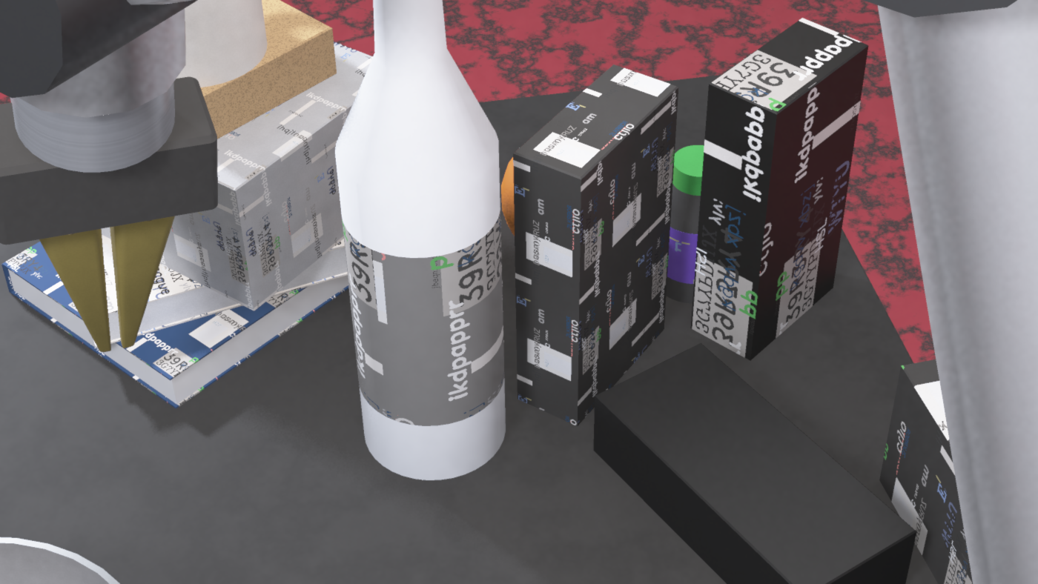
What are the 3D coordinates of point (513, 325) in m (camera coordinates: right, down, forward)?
(-0.003, 0.019, 0.958)

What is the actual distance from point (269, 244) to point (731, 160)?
24.8cm

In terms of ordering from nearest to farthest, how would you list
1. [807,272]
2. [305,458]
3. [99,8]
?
1. [99,8]
2. [305,458]
3. [807,272]

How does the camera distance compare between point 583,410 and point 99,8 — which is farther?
point 583,410

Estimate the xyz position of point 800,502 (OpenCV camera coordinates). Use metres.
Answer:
(0.134, 0.101, 0.797)

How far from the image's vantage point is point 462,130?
2.451 ft

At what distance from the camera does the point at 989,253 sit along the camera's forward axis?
16.73 inches

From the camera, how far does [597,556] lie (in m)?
0.83

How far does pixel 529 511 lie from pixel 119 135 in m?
0.30

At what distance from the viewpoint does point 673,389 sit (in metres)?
0.86

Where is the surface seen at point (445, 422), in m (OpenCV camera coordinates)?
(-0.037, 0.066, 0.841)

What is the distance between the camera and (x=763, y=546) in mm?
776

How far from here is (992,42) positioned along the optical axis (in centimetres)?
39.2

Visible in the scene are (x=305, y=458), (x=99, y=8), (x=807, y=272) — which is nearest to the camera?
(x=99, y=8)

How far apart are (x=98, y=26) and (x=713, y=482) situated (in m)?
0.38

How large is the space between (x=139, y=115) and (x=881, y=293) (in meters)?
1.49

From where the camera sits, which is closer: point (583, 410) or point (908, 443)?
point (908, 443)

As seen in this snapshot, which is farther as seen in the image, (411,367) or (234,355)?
(234,355)

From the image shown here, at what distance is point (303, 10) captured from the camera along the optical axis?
255.9 centimetres

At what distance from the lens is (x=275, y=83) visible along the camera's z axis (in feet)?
2.94

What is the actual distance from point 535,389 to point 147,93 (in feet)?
1.03

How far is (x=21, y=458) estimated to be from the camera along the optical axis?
883 millimetres

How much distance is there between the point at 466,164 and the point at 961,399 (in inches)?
13.09
